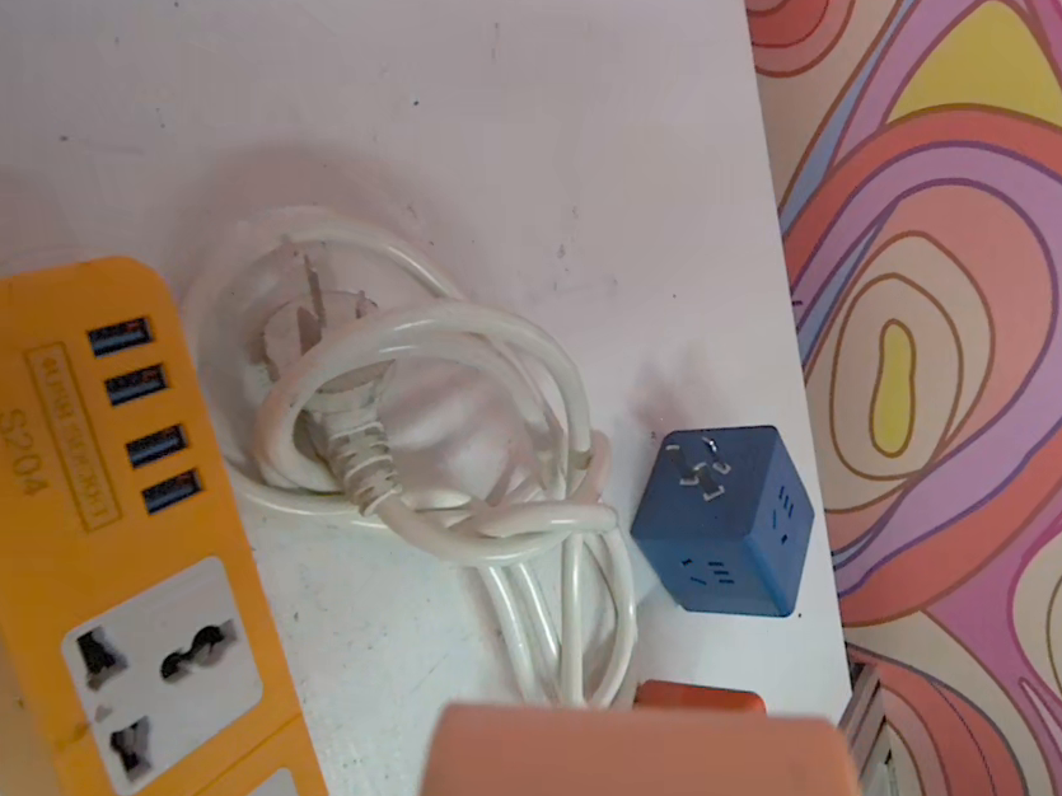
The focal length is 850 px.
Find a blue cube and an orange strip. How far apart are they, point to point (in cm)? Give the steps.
Blue cube: at (724, 521), depth ~ 37.7 cm
Orange strip: at (103, 655), depth ~ 16.7 cm
Offset across the image ~ 14.6 cm
Depth offset = 37.7 - 16.7 = 21.0 cm
Distance = sqrt(offset across the image**2 + depth offset**2) = sqrt(14.6**2 + 21.0**2) = 25.6 cm
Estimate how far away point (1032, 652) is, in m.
0.613
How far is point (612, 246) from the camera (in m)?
0.391
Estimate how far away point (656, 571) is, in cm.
40.0
